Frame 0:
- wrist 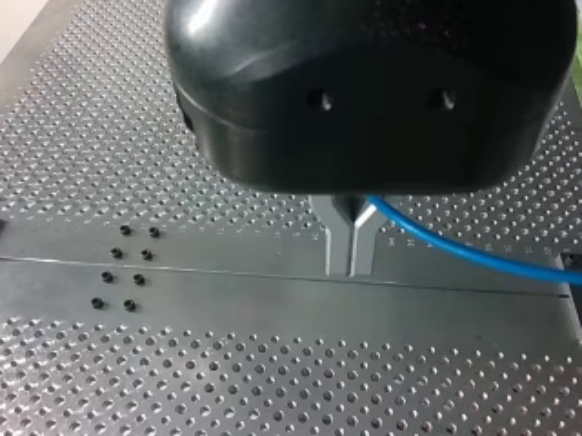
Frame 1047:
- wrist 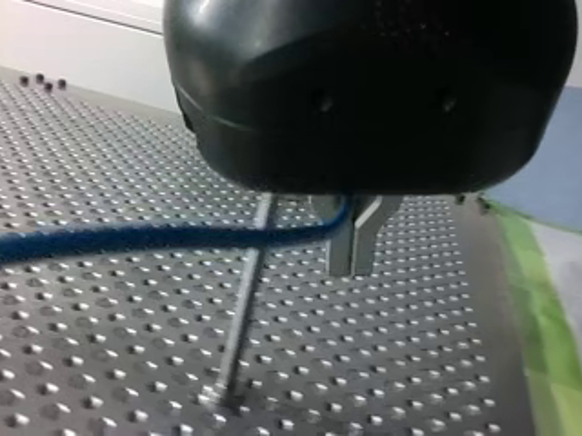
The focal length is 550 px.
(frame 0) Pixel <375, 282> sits 53.6 centimeters from the camera.
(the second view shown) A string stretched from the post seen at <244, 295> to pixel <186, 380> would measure 6.0 centimeters.
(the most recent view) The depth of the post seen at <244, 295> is 23.2 centimeters.
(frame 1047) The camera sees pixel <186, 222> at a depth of 41.4 centimeters.
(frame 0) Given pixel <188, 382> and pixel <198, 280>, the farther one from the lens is pixel <198, 280>.
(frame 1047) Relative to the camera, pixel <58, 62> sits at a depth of 116.7 centimeters.
